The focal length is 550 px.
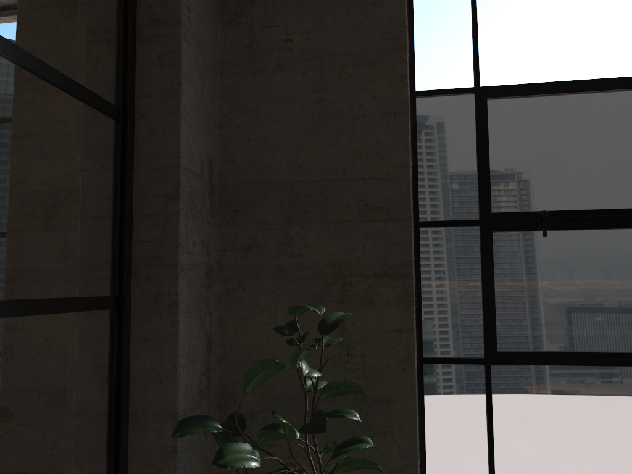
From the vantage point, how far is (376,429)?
96.1 inches

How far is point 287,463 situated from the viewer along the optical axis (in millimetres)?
2490

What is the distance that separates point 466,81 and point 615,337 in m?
1.32

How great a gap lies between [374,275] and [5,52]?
1642 millimetres

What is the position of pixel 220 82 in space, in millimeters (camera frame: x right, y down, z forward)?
(-472, -765, 2707)

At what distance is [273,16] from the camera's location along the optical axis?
269cm

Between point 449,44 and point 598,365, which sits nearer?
point 598,365

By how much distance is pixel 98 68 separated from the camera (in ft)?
6.83

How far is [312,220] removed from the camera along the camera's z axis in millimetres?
2569

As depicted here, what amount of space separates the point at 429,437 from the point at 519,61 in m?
1.78

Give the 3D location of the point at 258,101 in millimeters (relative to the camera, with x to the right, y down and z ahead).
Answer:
(-281, -660, 2665)

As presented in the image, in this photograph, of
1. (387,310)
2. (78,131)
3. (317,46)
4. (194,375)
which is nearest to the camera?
(78,131)

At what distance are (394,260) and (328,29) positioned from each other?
1157mm

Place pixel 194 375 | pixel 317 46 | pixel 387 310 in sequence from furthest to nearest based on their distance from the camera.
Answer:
pixel 317 46 > pixel 387 310 > pixel 194 375

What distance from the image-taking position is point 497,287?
8.12ft

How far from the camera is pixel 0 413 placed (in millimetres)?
1542

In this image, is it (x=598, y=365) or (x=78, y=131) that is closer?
(x=78, y=131)

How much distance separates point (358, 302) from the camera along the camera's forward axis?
2.50m

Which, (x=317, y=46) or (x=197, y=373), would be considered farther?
(x=317, y=46)

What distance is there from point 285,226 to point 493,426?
130cm

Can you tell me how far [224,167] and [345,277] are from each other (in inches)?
31.3

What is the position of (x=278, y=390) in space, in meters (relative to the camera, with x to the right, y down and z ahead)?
(-0.17, 0.71, 2.53)

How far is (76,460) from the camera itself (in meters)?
1.89
